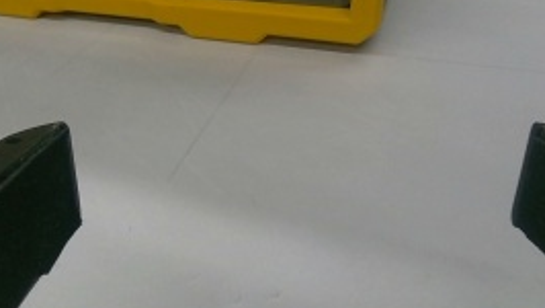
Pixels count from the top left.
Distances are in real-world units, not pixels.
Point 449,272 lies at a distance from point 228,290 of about eight centimetres.
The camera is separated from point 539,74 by twenty-five centimetres.
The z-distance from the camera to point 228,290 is sixteen centimetres.
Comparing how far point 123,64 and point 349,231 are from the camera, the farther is point 123,64.
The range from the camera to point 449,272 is sixteen centimetres.
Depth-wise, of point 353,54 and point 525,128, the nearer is point 525,128.
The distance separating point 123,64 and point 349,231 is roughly eighteen centimetres.
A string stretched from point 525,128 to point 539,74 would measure five centimetres.
